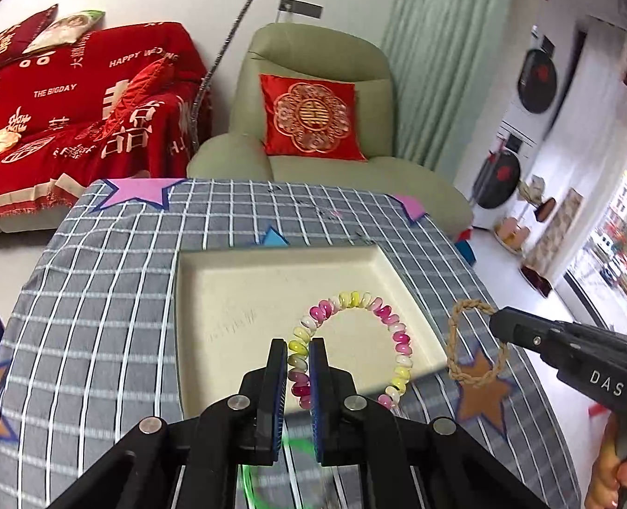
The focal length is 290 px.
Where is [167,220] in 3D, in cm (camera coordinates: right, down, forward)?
(-22.9, -5.7, 40.8)

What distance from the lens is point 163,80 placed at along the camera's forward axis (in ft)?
2.84

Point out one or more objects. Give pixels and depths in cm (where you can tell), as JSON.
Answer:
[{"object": "green bangle", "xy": [277, 504]}, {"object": "checked cloth", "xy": [101, 327], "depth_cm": 24.5}, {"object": "cream-lined tray", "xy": [249, 290], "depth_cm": 33.9}]

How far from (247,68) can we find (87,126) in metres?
0.77

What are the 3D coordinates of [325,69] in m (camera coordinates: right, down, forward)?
(0.066, -0.843, 1.105)

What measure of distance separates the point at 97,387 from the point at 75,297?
13.2 cm

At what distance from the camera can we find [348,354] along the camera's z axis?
301mm

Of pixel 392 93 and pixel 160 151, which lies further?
pixel 392 93

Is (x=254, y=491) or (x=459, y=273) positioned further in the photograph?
(x=459, y=273)

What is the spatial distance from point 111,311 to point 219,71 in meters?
1.53

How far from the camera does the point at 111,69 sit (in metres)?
0.94

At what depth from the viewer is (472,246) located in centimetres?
185.8

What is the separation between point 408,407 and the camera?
265 millimetres

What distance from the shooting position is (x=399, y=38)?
123.6 cm

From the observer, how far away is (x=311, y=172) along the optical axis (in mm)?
931

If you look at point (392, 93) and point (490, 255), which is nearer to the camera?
point (392, 93)

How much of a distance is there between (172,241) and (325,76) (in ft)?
3.66

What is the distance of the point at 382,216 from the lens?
577 millimetres
